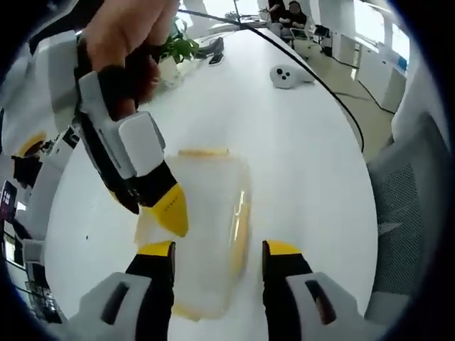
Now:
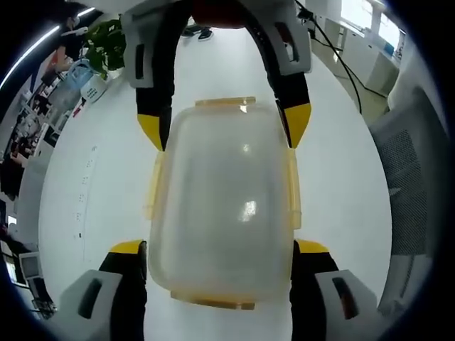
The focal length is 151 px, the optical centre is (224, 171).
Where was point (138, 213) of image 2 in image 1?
[134, 230]
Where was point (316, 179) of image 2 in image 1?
[287, 225]
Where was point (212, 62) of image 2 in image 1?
[216, 93]
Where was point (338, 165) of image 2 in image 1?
[316, 211]
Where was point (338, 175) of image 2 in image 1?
[314, 222]
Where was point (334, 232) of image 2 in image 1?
hidden
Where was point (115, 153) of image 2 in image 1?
hidden
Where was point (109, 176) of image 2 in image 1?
hidden
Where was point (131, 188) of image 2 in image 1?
hidden
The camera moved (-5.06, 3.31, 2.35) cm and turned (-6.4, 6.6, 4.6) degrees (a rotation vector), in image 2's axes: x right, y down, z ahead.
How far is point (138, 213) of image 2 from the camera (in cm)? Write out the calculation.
In image 1: (134, 230)
Lens distortion: too large to triangulate
Estimated depth ~ 18.5 cm
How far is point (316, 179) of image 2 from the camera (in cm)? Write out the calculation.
In image 1: (287, 225)
Lens distortion: too large to triangulate
Estimated depth ~ 16.7 cm
